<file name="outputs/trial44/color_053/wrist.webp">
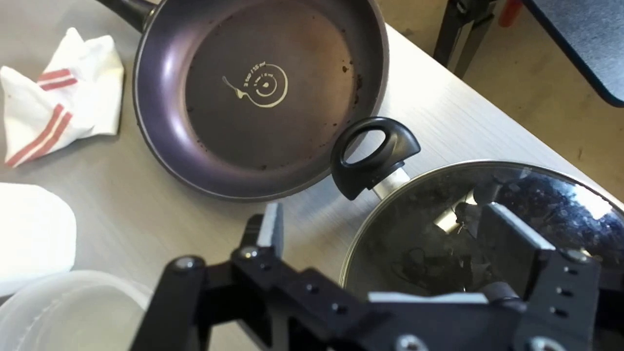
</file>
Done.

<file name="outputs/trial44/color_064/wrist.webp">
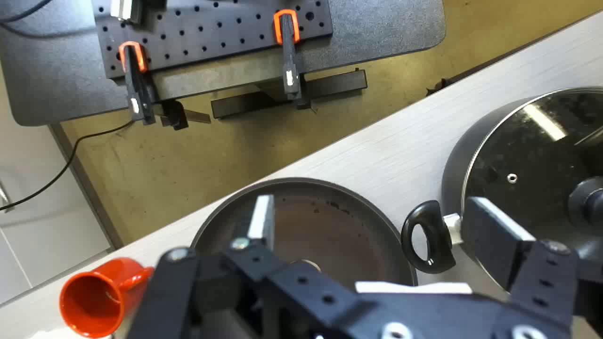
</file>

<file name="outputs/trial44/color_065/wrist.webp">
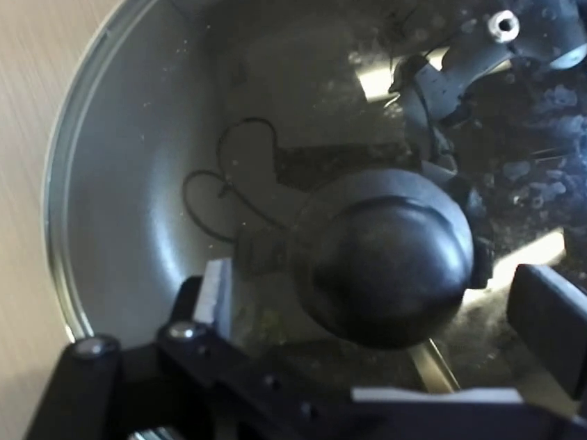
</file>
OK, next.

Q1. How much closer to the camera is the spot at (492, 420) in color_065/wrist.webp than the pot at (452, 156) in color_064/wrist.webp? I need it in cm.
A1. 35.5 centimetres

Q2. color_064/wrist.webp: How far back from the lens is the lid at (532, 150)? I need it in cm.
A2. 36.4 centimetres

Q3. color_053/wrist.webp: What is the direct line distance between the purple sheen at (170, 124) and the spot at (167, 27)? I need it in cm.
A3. 12.7 centimetres

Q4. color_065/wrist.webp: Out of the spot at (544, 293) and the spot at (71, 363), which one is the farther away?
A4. the spot at (544, 293)

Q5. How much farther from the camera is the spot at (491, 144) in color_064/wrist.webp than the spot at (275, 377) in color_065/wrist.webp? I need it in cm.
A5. 27.8 centimetres

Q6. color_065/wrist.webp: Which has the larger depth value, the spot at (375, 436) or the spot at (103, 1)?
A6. the spot at (103, 1)

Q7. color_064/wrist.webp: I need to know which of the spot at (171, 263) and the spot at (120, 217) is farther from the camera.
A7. the spot at (120, 217)

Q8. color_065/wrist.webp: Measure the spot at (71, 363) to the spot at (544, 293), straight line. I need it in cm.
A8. 12.2 centimetres

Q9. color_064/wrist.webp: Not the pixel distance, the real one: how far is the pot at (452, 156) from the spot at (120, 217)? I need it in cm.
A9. 153.8 centimetres

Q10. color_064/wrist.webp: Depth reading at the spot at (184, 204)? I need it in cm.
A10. 154.7 centimetres

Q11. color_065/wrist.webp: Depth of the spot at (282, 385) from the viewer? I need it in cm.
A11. 9.1 centimetres

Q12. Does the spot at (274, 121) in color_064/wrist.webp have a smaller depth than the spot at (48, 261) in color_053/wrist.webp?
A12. no

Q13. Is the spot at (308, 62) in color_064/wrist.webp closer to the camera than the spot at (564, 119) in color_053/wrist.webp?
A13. yes

